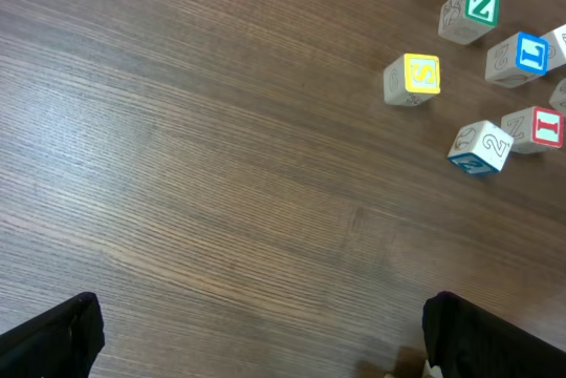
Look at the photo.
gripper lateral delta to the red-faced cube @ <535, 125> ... right: 213 mm
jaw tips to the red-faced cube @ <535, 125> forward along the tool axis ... 195 mm
